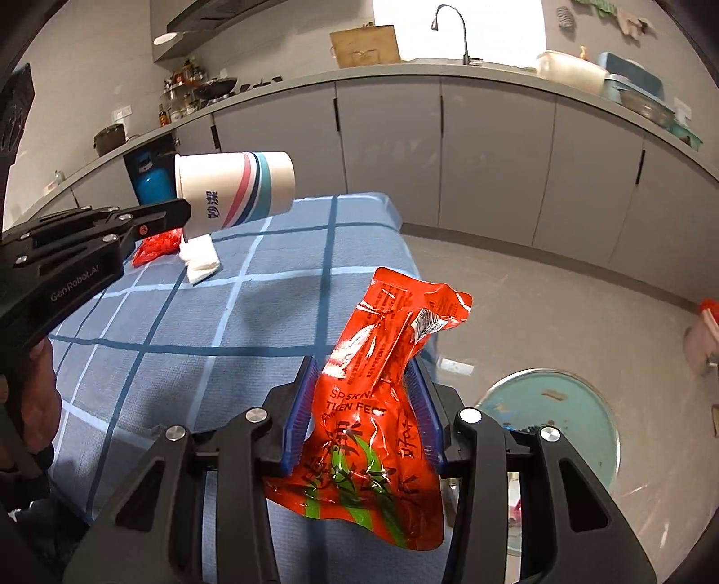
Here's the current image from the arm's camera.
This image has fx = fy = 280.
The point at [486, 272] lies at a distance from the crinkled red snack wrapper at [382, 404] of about 106.1 cm.
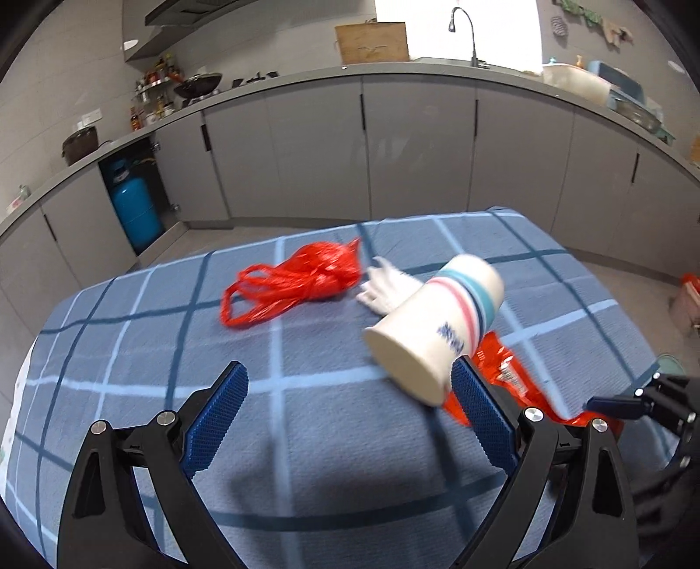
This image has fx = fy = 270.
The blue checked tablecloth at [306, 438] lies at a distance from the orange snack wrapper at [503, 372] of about 14.7 cm.
